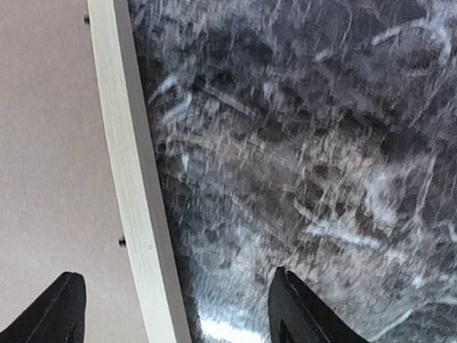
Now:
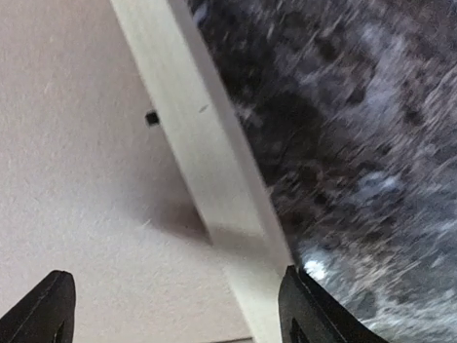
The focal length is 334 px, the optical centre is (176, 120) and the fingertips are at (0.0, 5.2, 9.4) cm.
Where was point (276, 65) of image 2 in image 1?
[181, 239]
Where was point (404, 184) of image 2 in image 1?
[251, 315]
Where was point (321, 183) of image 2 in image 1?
[199, 306]
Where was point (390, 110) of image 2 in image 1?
[245, 274]
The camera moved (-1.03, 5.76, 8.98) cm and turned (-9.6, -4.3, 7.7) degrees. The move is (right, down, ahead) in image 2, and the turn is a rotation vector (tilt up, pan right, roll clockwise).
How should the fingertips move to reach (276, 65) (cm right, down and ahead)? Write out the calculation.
Same point in image 1: (181, 239)
Lens distortion: too large to triangulate
Depth ≈ 11.6 cm
Right of the camera ≈ 3.6 cm
Down from the camera ≈ -2.0 cm
Offset = (right, down, depth) − fingertips = (3.6, -2.0, 11.6) − (0.0, 5.2, 9.4) = (3.6, -7.2, 2.2) cm
If I closed now, would that point be between the fingertips? no
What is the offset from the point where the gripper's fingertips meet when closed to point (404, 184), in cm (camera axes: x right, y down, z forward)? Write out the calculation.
Same point in image 1: (251, 315)
Lens distortion: too large to triangulate
Depth ≈ 10.3 cm
Right of the camera ≈ 8.5 cm
Down from the camera ≈ 2.4 cm
Offset = (right, down, depth) − fingertips = (8.5, 2.4, 10.3) − (0.0, 5.2, 9.4) = (8.5, -2.8, 0.9) cm
If I closed now, would that point be between the fingertips? no
